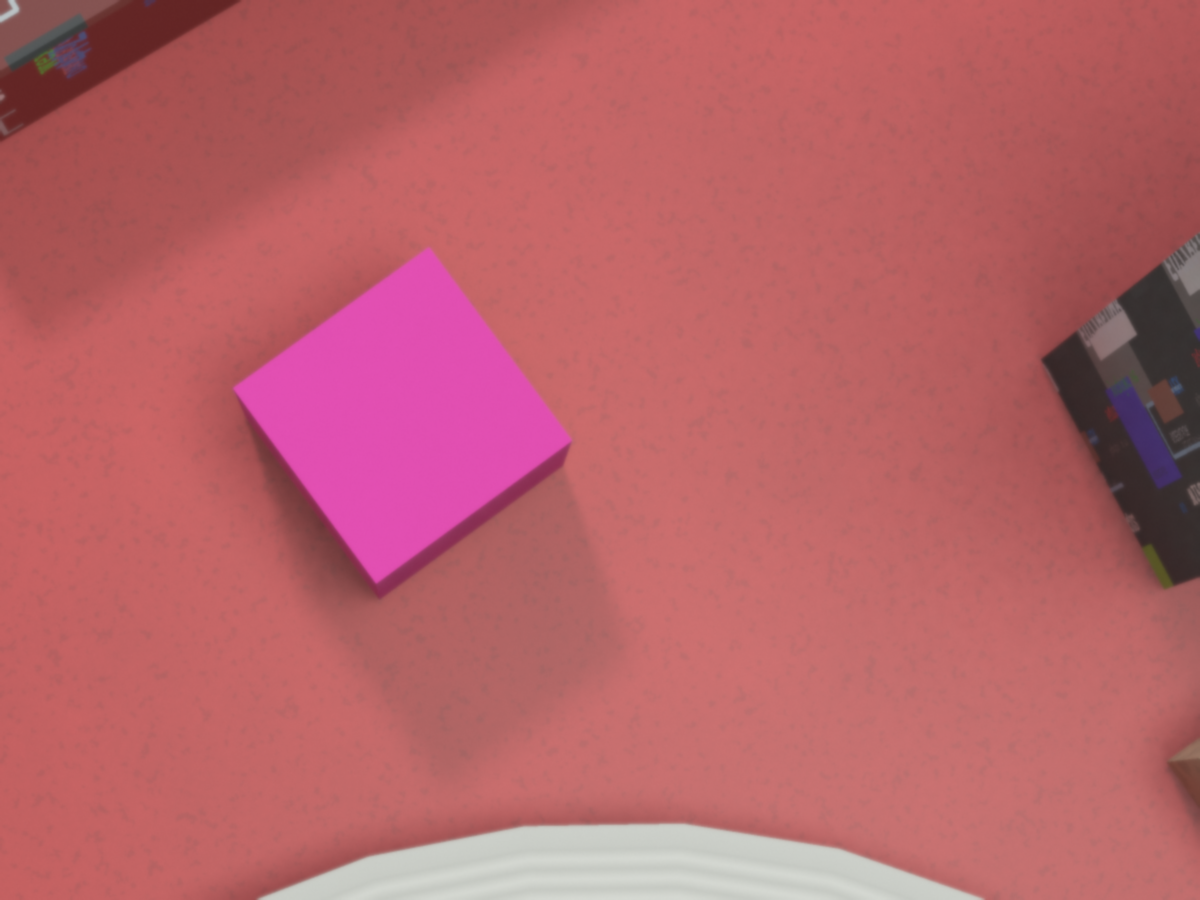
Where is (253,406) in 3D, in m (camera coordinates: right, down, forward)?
(-0.048, -0.006, 0.499)

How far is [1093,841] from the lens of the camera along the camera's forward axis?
0.532 m

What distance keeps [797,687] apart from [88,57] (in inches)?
5.39

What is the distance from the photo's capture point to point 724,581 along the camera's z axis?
0.533 metres

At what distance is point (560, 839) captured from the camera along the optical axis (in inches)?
20.09

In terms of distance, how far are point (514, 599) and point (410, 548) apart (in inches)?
1.45

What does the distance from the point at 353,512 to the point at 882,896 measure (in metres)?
0.092

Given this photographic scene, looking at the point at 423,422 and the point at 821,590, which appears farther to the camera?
the point at 821,590

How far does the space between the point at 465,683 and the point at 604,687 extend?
0.067 feet

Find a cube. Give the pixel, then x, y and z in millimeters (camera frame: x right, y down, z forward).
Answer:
[404, 423], at (-27, -4, 500)

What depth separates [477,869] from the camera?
510 mm

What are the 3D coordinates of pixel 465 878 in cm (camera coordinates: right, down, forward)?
(-1.9, 6.0, 51.0)

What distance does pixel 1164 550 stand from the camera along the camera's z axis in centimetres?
52.3

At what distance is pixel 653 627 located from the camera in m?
0.532

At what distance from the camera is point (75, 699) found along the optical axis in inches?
20.75

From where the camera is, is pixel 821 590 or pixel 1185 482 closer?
pixel 1185 482

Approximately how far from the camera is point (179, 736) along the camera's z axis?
52.7 cm
